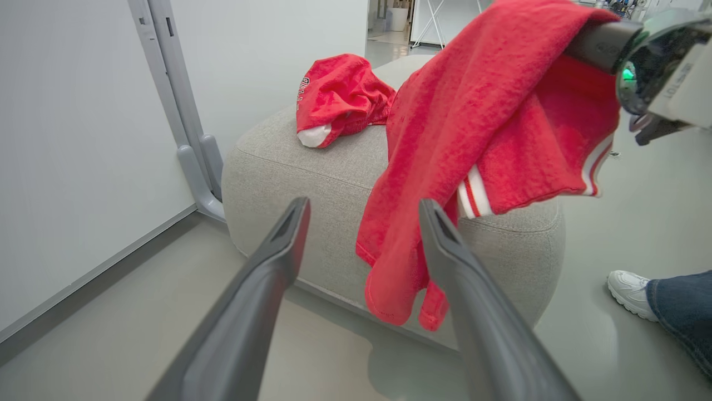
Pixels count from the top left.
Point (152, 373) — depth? Approximately 46.9 centimeters.
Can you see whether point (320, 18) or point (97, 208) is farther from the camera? Point (320, 18) is further away.
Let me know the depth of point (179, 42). It's roughly 58.0 centimeters from the lens.
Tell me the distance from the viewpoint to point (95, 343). I'd estimate 50.4 centimeters.
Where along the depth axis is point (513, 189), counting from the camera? That's 17.8 centimeters.
